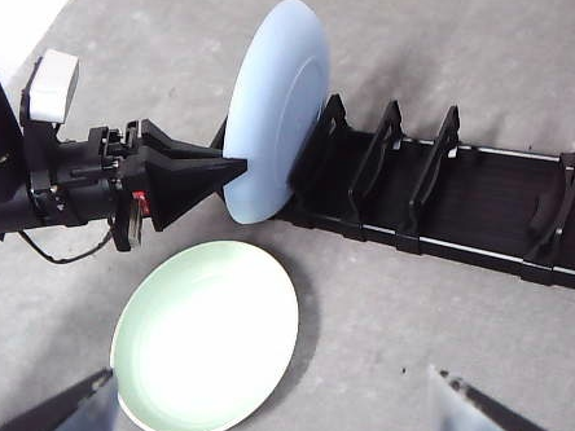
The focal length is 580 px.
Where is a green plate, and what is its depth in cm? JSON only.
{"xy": [206, 330], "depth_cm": 58.0}
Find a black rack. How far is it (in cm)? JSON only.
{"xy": [566, 220], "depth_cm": 44.3}
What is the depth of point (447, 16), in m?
0.652
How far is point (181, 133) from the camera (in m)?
0.726
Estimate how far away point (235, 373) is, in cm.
54.8
